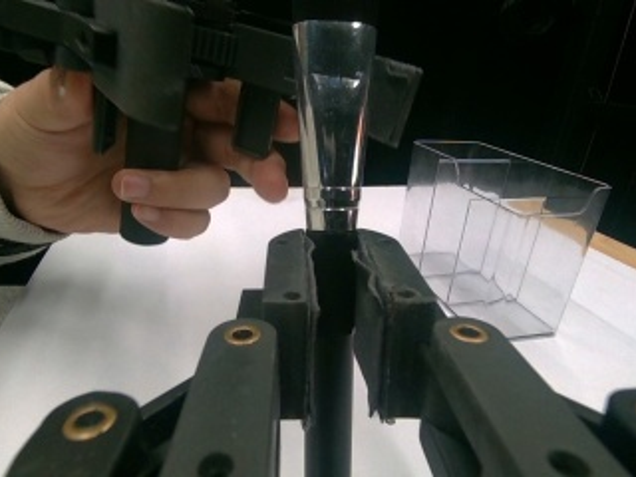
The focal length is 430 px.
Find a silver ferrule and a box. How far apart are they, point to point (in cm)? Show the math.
Silver ferrule: at (336, 44), depth ≈ 8.1 cm
Box: at (503, 213), depth ≈ 24.1 cm
Difference in the image plane ≈ 11.2 cm
Depth difference = 24.1 − 8.1 = 16.0 cm
Total distance = √(difference in the image plane² + depth difference²) = √(11.2² + 16.0²) = 19.5 cm
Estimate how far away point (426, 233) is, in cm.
31.8
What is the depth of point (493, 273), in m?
0.254
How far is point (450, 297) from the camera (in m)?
0.297
